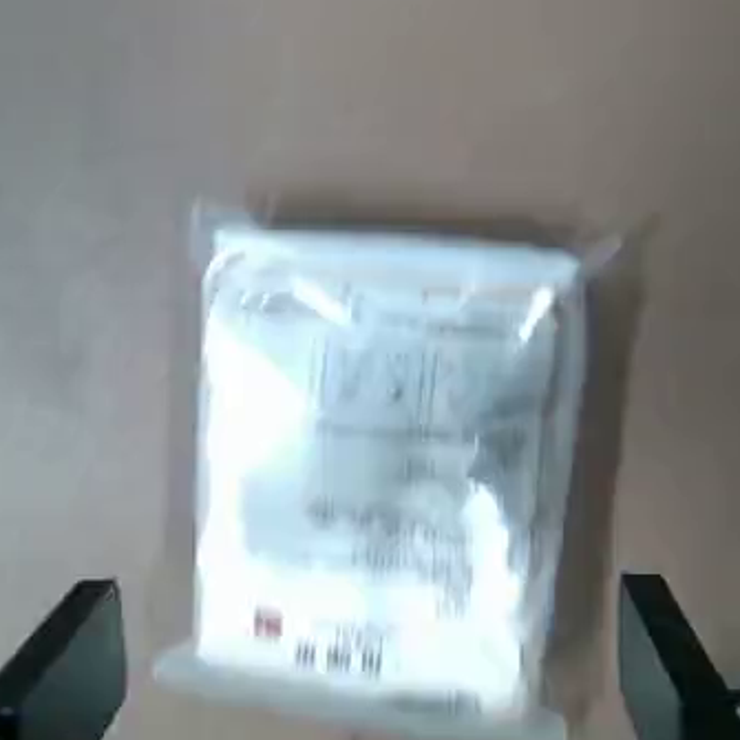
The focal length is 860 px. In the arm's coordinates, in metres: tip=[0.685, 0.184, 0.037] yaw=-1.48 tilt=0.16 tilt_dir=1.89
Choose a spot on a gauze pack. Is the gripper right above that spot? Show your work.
Gauze pack: pixel (378, 460)
Spot straight below the gripper: (395, 545)
Offset right in the image ≈ -0.003 m
Offset up in the image ≈ 0.017 m
Image right, in the arm's axes = (cos(yaw), sin(yaw)) = (cos(-1.48), sin(-1.48)) = (0.091, -0.996)
Image up, in the arm's axes = (-sin(yaw), cos(yaw)) = (0.996, 0.091)
Move = offset right · image right + offset up · image up = -0.003 · (0.091, -0.996) + 0.017 · (0.996, 0.091) = (0.017, 0.005) m
Target = tip + move = (0.685, 0.184) + (0.017, 0.005) = (0.702, 0.189) m
Distance to move = √(0.017² + 0.005²) = 0.018 m
Lined up (within 0.02 m)? 0.018 < 0.02, so yes
